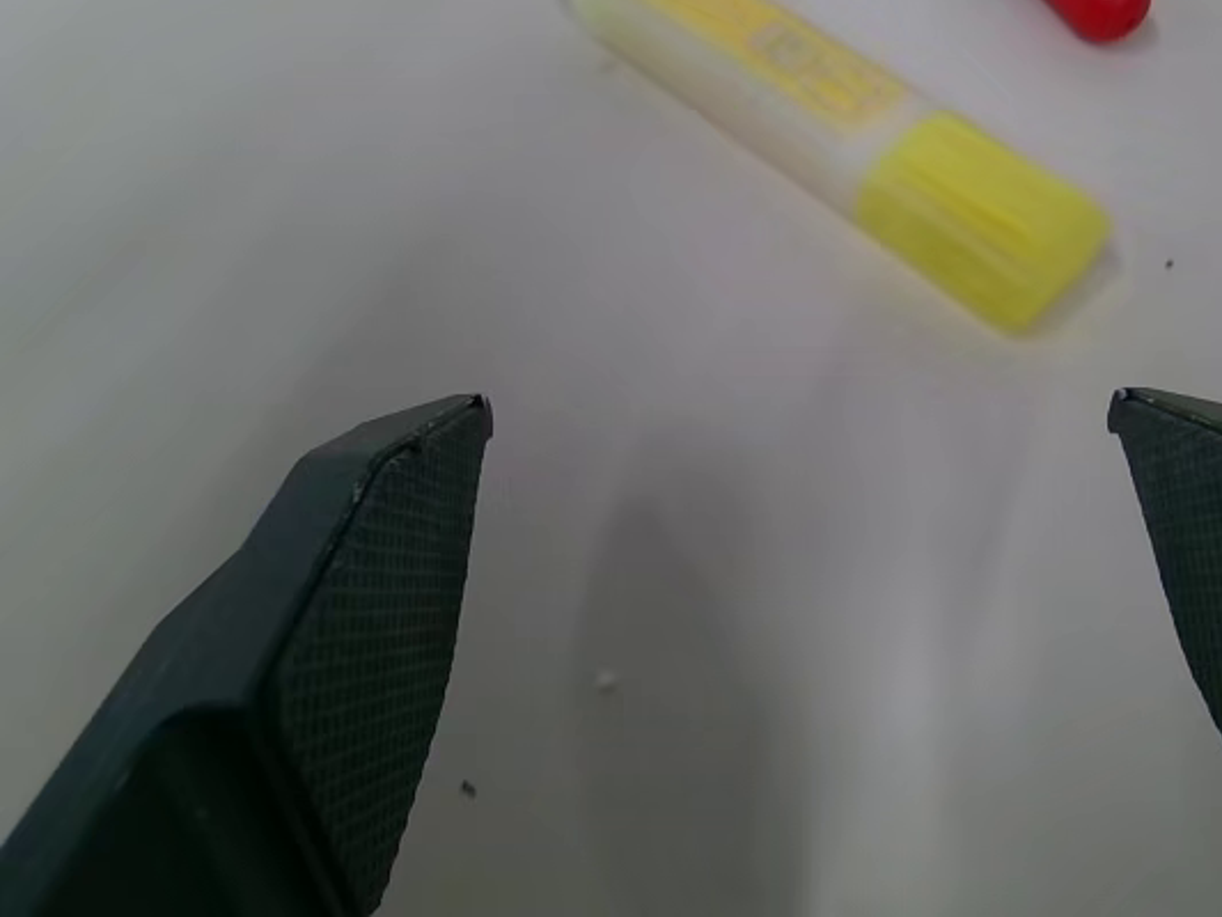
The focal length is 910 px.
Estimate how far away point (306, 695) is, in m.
0.059
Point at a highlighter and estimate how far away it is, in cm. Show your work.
Location: (840, 131)
Opposite edges: (800, 184), (879, 63)
Span in pixels = sqrt((879 - 800)^2 + (184 - 63)^2) = 145 px
True span ≈ 2.7 cm
Depth = focal length * true span / span in pixels = 910 * 2.7 / 145 = 16.9 cm
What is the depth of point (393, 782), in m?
0.071
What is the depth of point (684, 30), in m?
0.168
